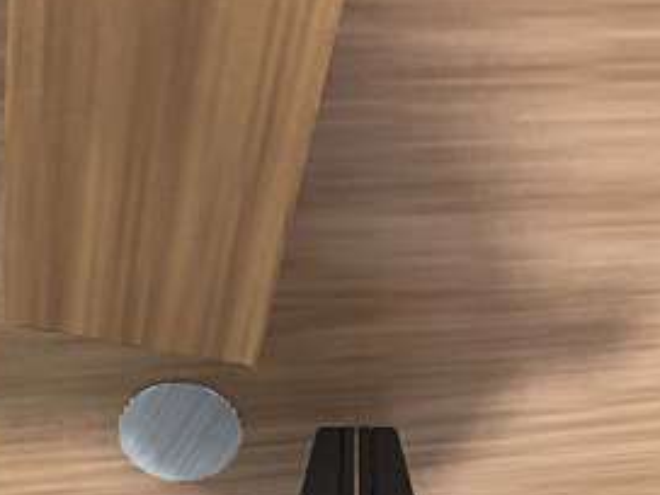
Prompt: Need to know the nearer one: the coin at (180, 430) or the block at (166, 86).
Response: block

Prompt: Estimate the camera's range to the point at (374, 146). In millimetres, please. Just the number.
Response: 101

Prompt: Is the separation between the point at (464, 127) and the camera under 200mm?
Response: yes

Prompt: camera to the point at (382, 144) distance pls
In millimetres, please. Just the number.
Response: 101

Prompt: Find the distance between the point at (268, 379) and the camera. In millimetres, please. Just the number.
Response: 115

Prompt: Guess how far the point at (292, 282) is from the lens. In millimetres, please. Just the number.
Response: 108

